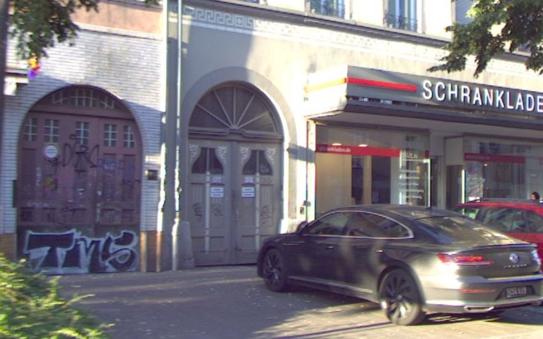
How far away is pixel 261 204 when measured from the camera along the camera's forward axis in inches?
570

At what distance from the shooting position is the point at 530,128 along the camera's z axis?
17.9 m

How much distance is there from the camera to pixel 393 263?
839 cm

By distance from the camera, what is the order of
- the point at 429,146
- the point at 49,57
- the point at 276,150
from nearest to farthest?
the point at 49,57 → the point at 276,150 → the point at 429,146

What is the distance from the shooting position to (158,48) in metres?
12.9

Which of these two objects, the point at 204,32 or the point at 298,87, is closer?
the point at 204,32

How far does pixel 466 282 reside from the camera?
754 centimetres

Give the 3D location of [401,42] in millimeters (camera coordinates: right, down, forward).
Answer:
(3220, -3049, 16469)

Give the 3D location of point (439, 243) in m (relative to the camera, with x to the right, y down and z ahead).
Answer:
(1.97, 0.84, 7.77)

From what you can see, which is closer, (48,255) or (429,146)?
(48,255)

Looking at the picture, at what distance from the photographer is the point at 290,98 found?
48.0 ft

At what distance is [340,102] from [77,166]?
17.6 ft

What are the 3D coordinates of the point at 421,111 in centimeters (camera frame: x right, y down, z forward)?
(331, -123, 1467)

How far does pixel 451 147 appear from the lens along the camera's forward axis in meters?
17.7

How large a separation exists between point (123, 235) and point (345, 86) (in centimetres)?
540

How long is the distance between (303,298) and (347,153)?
9.27 m

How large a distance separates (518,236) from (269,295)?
11.8ft

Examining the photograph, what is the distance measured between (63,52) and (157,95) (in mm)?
1966

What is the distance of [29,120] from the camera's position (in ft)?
38.8

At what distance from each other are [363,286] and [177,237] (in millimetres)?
5386

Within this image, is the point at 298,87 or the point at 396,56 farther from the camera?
the point at 396,56

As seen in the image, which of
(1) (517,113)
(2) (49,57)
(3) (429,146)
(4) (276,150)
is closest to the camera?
(2) (49,57)

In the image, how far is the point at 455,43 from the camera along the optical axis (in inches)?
547
